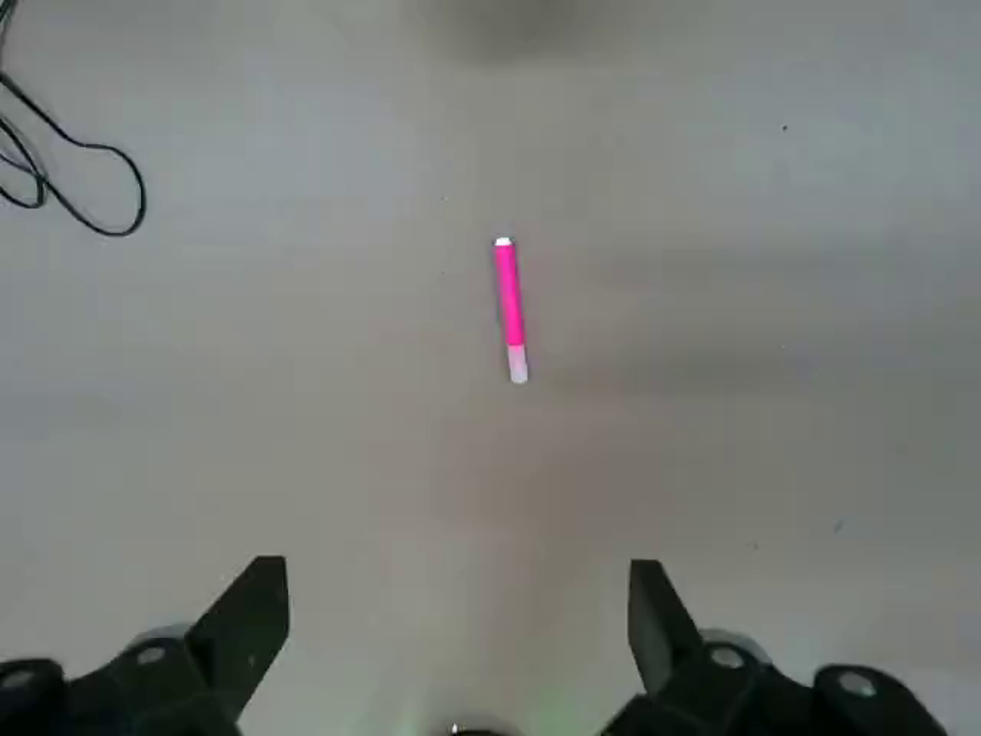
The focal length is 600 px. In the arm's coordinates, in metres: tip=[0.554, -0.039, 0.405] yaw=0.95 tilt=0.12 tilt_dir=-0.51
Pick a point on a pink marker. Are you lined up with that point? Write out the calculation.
Pink marker: at (506, 256)
Spot straight below the gripper: (485, 324)
Offset right in the image ≈ 0.020 m
Offset up in the image ≈ 0.062 m
Image right, in the arm's axes = (cos(yaw), sin(yaw)) = (cos(0.95), sin(0.95)) = (0.582, 0.813)
Image up, in the arm's axes = (-sin(yaw), cos(yaw)) = (-0.813, 0.582)
Move = offset right × image right + offset up × image up = 0.020 × (0.582, 0.813) + 0.062 × (-0.813, 0.582) = (-0.039, 0.052) m
Goal = tip + move = (0.554, -0.039) + (-0.039, 0.052) = (0.515, 0.013) m
Distance to move = √((-0.039)² + 0.052²) = 0.065 m
Lined up (within 0.02 m)? 0.065 ≥ 0.02, so no
